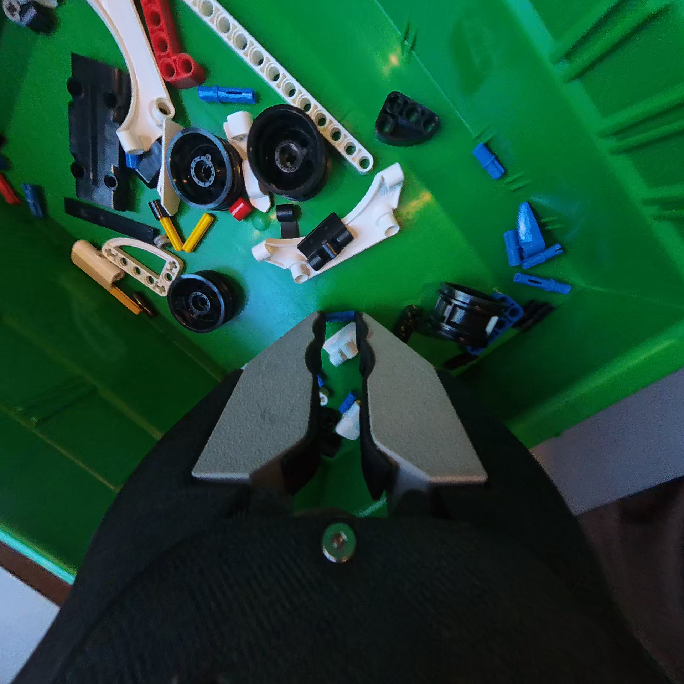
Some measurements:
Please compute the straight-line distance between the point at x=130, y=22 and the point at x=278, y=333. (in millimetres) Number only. 140
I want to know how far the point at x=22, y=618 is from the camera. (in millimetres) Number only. 183
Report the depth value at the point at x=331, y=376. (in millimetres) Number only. 170
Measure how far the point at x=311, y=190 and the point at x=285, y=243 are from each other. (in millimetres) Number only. 26
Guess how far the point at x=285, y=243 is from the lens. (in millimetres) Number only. 134
